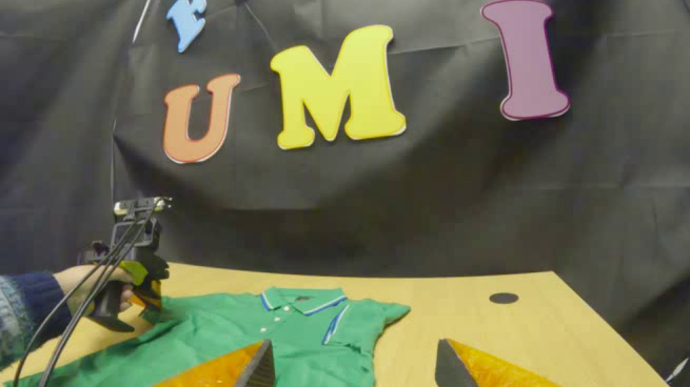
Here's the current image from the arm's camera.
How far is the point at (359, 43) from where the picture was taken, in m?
0.747 m
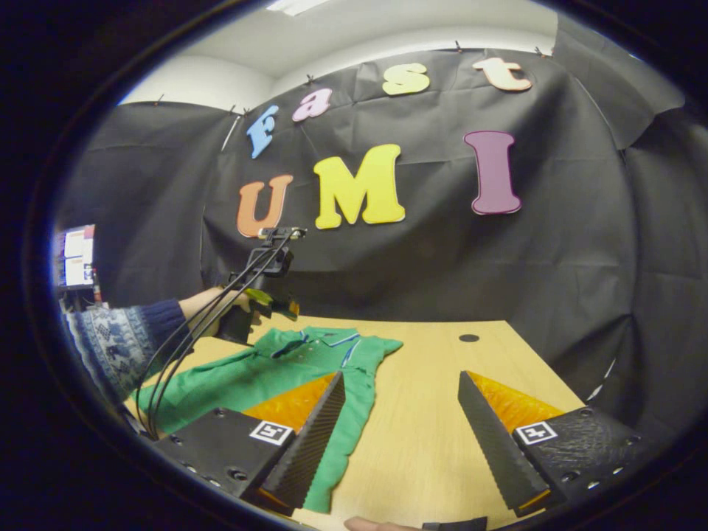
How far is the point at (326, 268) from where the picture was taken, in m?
0.845 m
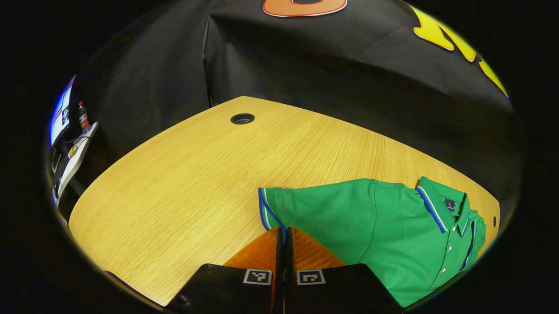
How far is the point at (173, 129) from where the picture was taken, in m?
0.257 m
